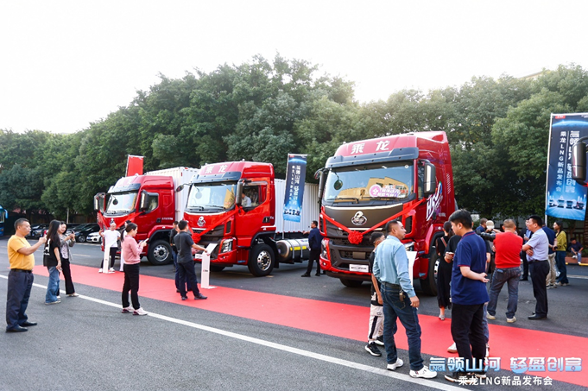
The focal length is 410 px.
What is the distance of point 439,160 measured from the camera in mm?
9641

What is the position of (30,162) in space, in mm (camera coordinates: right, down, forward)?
(-29128, -3631, 45104)

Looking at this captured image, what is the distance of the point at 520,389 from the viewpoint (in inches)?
165

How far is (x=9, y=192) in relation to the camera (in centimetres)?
4147

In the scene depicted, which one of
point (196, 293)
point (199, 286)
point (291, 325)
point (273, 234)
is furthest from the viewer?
point (273, 234)

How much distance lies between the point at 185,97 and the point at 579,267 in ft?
81.9

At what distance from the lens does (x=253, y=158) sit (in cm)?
2418

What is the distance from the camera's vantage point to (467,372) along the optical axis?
4.32 metres

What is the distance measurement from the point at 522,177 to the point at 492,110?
3.52 meters

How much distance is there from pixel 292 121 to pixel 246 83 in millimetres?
4466

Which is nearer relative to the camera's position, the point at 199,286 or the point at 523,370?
the point at 523,370

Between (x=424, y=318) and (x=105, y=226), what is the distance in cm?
1269

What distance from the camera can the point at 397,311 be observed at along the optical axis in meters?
4.51

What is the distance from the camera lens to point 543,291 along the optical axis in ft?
23.4

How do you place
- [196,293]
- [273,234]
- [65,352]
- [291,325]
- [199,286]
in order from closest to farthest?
[65,352], [291,325], [196,293], [199,286], [273,234]

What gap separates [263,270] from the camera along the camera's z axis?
12.9m

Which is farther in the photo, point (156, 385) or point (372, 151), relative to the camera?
point (372, 151)

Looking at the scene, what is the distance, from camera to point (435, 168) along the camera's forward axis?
8861 millimetres

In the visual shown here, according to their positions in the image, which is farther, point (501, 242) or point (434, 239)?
point (434, 239)

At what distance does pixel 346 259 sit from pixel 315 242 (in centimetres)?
355

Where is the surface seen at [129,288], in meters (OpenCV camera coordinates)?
(-3.05, 1.72, 7.55)

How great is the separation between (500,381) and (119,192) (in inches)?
586

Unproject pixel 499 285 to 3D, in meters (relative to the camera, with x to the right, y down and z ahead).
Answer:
(3.48, 1.52, 6.90)
